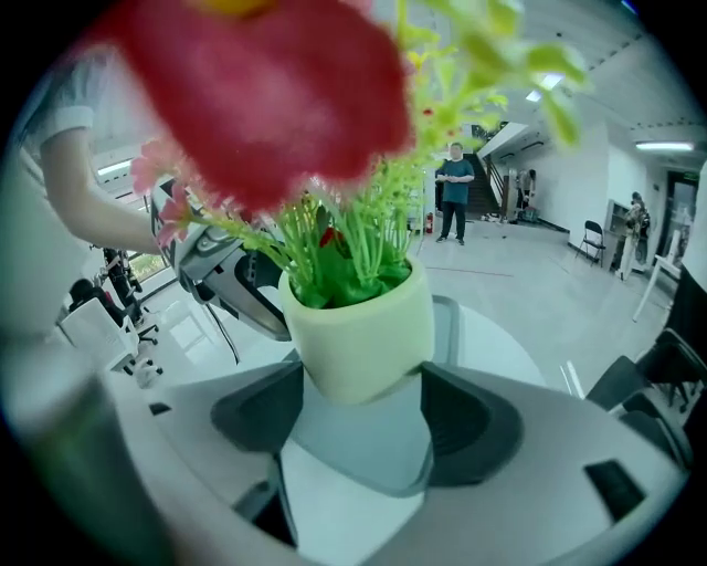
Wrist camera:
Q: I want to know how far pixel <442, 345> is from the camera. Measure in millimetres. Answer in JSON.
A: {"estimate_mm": 261}
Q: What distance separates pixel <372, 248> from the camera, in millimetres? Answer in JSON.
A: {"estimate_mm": 76}
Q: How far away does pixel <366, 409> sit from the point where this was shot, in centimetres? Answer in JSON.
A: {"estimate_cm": 18.4}
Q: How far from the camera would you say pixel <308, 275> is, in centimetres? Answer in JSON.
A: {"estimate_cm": 8.0}
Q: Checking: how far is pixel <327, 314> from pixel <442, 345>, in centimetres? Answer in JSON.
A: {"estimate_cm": 26.6}
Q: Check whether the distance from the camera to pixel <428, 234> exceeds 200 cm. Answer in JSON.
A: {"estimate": true}
